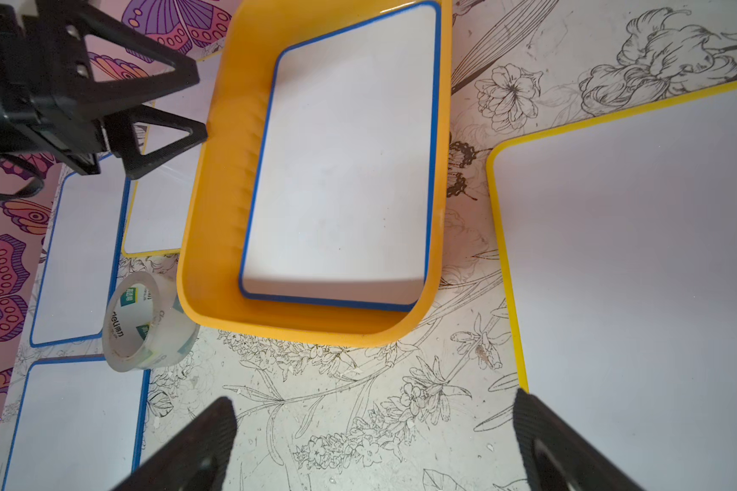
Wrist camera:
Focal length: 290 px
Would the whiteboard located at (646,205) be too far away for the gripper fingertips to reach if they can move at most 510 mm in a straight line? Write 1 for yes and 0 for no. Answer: 0
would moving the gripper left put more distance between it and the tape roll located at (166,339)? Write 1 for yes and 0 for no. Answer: 0
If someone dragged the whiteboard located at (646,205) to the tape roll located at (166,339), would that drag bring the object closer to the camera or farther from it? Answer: farther
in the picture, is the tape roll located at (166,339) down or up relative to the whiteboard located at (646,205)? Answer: down
